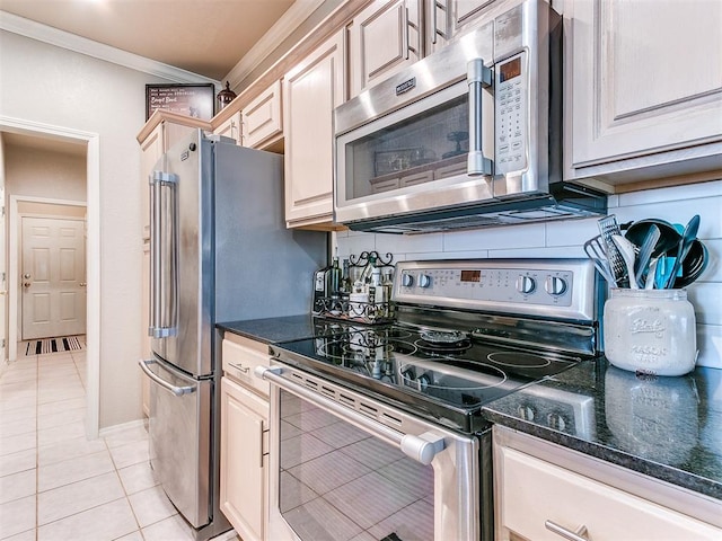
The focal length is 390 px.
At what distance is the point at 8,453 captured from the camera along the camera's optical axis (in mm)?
2416

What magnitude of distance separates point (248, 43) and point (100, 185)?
145 cm

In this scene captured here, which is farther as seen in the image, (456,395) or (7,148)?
(7,148)

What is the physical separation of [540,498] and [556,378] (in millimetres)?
329

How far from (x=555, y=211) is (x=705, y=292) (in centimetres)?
40

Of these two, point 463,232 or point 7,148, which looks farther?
point 7,148

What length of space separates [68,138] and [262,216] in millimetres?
1838

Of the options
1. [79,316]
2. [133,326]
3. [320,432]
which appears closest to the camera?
[320,432]

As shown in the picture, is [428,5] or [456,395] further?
[428,5]

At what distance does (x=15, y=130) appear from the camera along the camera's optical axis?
251 cm

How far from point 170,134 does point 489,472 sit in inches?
104

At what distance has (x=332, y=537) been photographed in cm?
106

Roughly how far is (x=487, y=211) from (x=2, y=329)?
556 cm

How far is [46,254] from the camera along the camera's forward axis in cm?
604

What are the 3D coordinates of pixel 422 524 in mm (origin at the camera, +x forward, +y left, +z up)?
(820, -130, -540)

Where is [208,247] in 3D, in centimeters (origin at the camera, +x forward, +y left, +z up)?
(167, 66, 10)

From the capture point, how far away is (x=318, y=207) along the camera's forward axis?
5.50 ft

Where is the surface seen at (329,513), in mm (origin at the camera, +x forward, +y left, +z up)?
(1072, 86, -674)

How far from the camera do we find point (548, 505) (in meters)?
0.62

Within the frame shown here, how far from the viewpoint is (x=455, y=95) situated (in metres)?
1.05

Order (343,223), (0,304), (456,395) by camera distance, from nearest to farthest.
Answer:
(456,395) < (343,223) < (0,304)

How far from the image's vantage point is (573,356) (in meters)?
1.09

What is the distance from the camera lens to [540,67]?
0.90m
